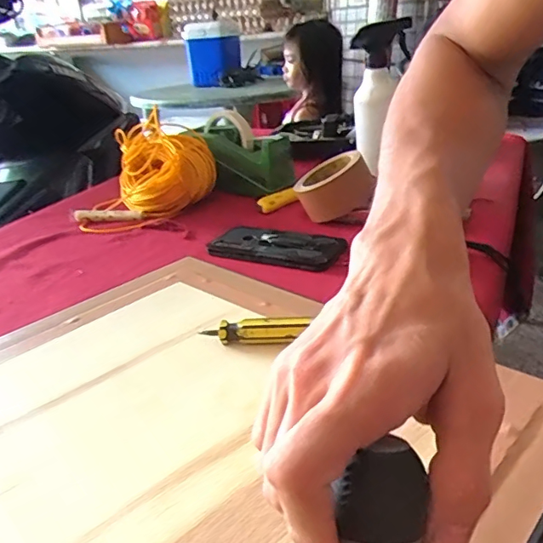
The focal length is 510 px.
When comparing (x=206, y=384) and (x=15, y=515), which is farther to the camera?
(x=206, y=384)

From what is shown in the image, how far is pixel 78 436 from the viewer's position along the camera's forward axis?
0.316m

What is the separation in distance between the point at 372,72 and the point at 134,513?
0.658 meters

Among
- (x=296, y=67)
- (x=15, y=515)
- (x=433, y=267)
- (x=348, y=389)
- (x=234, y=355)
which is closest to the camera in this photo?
(x=348, y=389)

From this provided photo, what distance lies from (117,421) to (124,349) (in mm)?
87

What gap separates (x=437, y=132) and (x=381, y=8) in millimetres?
1990

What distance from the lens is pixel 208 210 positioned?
77.8 centimetres

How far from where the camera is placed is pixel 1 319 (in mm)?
526

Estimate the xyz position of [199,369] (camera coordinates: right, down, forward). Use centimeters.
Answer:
(-5.3, 7.2, 37.1)

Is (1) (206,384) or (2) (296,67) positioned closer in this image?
(1) (206,384)

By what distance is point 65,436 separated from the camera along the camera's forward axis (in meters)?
0.316

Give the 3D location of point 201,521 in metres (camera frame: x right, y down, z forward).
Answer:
(-0.035, 0.124, 0.252)

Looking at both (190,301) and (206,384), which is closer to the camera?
(206,384)

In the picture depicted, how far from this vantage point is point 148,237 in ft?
2.347

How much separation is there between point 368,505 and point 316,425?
42mm

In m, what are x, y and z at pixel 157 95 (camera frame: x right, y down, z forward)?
(-0.530, -0.814, 2.349)

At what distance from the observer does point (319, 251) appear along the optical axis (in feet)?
1.945

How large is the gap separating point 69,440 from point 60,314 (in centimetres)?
18.2

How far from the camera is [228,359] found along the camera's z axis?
379 millimetres

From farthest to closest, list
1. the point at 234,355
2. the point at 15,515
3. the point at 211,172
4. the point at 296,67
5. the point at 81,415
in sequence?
the point at 296,67 > the point at 211,172 > the point at 234,355 > the point at 81,415 > the point at 15,515

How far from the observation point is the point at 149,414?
1.080ft

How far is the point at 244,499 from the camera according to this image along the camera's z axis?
0.856 feet

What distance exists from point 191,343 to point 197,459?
0.126 meters
